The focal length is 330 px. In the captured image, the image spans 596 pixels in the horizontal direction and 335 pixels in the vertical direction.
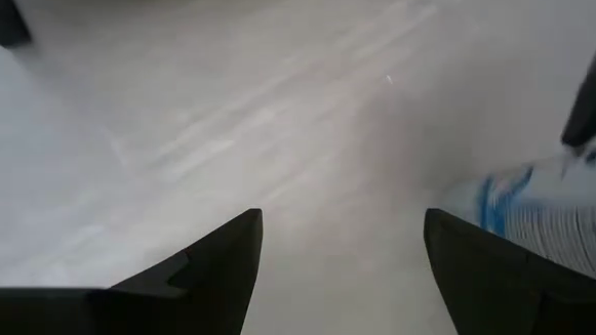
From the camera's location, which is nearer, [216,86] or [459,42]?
[216,86]

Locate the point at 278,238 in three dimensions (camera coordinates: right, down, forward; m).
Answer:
(-0.009, 0.034, 0.159)

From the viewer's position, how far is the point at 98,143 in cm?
15.4

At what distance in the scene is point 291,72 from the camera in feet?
0.576

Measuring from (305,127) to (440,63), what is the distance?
9.3 cm

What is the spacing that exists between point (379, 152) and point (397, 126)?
1.9cm

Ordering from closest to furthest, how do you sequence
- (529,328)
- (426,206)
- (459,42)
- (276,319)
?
(529,328), (276,319), (426,206), (459,42)

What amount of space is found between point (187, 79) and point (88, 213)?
0.249ft

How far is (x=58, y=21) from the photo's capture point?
0.529ft

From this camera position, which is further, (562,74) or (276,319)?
(562,74)

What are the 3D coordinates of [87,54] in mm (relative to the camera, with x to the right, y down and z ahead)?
(-100, -54, 161)

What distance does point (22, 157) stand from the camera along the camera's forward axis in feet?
0.486

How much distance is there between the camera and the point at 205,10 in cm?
17.4

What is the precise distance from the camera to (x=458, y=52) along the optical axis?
0.640 feet

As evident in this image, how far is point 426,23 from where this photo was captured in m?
0.195

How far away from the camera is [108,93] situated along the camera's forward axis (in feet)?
0.521

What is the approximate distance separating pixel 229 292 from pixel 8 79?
6.07 inches

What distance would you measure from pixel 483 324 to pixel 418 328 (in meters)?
0.099

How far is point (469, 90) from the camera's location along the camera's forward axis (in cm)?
19.1

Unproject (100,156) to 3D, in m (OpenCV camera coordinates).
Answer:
(-0.090, -0.005, 0.153)

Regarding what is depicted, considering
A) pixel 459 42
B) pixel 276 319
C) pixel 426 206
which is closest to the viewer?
pixel 276 319

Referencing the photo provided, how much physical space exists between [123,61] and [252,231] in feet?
0.401

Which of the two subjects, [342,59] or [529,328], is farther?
[342,59]
